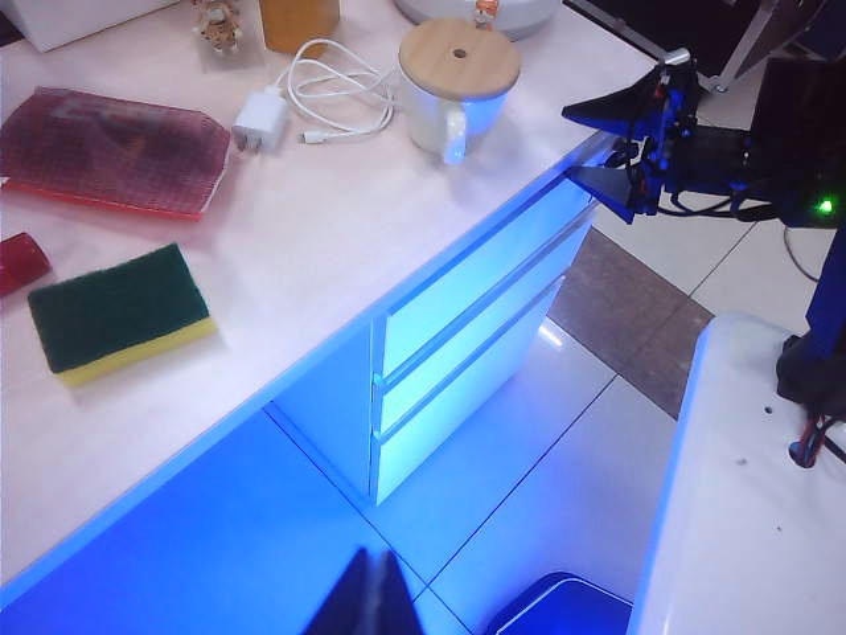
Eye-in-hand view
1. How wide does the hand have to open to take the sponge @ (119, 312)?
A) 6.9 centimeters
B) 11.1 centimeters
A)
2. Let me know the depth of the white mug @ (454, 82).
A) 49.3 centimeters
B) 14.4 centimeters
C) 26.6 centimeters
A)
3. What's farther from the viewpoint: the top drawer @ (483, 285) or the sponge @ (119, 312)?
A) the sponge
B) the top drawer
B)
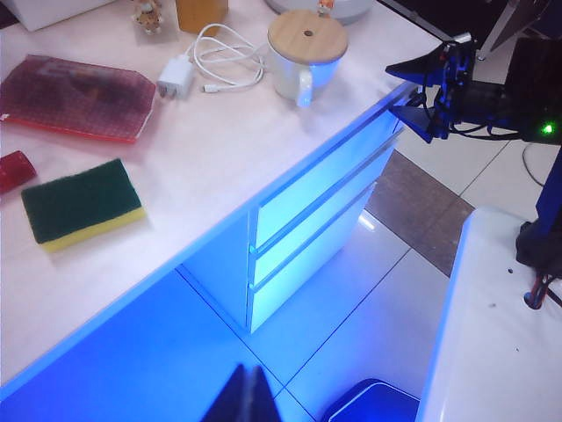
4. How wide does the hand have to open to take the cleaning sponge @ (80, 203)?
A) 7.0 centimeters
B) 4.6 centimeters
A)
5. Let me know the depth of the flat red packets @ (77, 96).
A) 143.5 centimeters
B) 83.0 centimeters
C) 27.8 centimeters
D) 48.0 centimeters
D)
